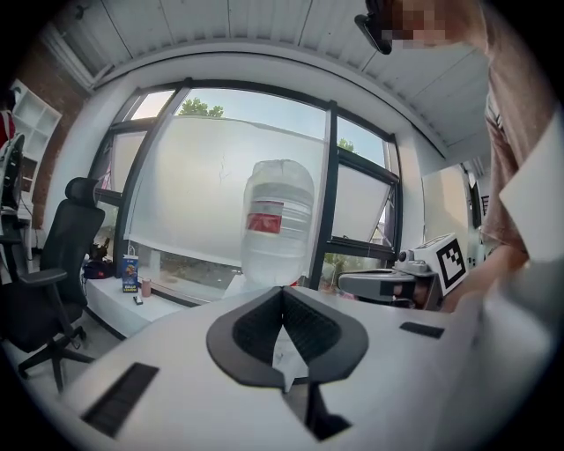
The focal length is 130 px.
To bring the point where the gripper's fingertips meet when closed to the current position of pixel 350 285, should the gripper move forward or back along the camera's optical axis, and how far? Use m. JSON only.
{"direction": "forward", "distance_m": 0.044}

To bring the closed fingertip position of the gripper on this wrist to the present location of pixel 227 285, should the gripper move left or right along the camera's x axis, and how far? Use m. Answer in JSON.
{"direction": "left", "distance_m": 0.413}

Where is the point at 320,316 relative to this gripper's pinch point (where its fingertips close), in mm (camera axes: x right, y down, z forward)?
(14, -2, -46)

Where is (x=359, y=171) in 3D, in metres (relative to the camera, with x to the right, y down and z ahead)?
(0.766, -0.517, 1.153)

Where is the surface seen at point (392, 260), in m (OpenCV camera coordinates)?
(1.146, 0.374, 1.115)

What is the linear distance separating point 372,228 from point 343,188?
1.638 ft

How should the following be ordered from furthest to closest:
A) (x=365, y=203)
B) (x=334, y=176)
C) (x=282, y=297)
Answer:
(x=365, y=203), (x=334, y=176), (x=282, y=297)

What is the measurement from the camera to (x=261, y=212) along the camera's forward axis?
1.361ft

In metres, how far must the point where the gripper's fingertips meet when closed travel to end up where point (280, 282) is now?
0.332

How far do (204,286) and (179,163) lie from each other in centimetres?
103.9

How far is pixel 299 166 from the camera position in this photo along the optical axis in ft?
1.444

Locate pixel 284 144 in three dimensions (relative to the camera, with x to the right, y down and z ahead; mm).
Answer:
(29, -694, 1057)

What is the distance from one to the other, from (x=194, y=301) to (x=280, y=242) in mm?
938

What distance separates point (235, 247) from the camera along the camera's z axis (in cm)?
95.2

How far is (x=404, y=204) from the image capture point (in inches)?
43.84

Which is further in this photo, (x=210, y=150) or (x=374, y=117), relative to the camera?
(x=374, y=117)

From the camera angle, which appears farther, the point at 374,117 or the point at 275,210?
the point at 374,117

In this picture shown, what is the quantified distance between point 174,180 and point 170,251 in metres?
0.583

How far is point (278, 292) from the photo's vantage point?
0.332 ft

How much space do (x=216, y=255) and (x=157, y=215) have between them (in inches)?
24.43

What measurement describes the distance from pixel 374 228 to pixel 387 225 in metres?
0.221

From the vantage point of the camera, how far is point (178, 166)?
3.004 ft

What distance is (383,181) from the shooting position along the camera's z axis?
1.193 m

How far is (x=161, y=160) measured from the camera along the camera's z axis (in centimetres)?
89.3

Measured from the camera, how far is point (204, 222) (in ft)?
3.045

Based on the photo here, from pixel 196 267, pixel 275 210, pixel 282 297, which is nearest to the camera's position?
pixel 282 297

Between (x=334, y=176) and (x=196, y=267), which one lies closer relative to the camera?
(x=196, y=267)
